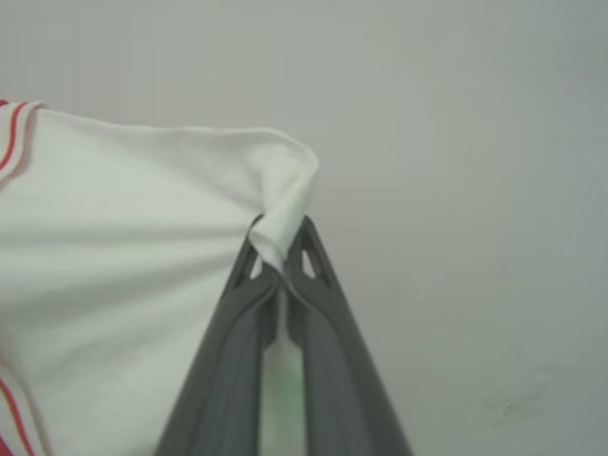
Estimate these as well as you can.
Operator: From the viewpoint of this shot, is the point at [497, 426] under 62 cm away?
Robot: yes
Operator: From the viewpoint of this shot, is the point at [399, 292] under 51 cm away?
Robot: yes
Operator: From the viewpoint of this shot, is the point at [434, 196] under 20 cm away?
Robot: no
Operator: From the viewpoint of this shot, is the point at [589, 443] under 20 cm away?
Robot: no
